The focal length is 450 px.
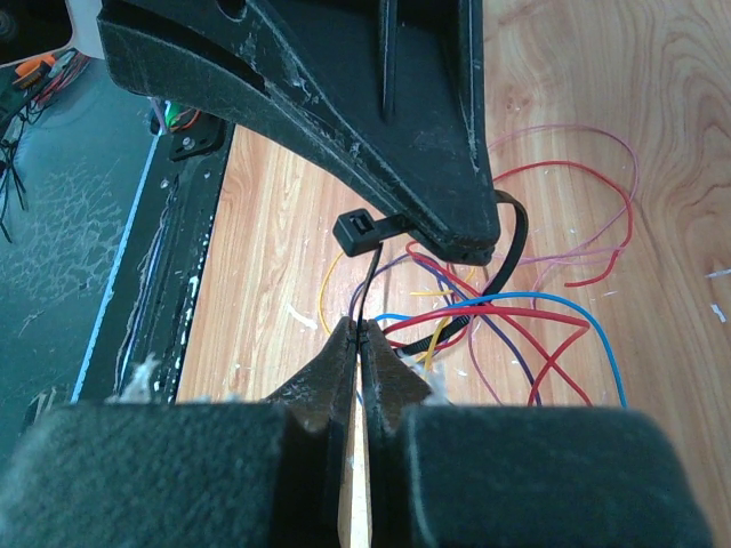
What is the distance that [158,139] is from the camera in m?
0.527

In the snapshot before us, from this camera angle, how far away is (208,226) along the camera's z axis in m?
0.418

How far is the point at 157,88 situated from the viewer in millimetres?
127

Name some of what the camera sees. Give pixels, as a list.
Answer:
- black plastic zip tie (358, 233)

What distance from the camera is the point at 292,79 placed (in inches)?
3.99

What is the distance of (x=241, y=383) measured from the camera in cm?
32.5

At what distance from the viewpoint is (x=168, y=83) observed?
12.4cm

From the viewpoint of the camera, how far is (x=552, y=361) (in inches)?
9.32

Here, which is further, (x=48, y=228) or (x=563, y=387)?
(x=48, y=228)

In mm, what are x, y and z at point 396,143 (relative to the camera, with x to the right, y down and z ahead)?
(8, -28, 98)

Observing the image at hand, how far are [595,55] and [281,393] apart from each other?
0.326m

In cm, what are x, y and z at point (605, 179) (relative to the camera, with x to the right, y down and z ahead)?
(14.5, -5.4, 26.2)

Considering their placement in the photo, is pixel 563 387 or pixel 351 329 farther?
pixel 563 387

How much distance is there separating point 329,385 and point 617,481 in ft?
0.211

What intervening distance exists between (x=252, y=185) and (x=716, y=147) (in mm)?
341

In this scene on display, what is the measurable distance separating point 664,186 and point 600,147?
4.5 centimetres

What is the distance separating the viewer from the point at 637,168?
25.7 cm

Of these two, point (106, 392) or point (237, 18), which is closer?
point (237, 18)
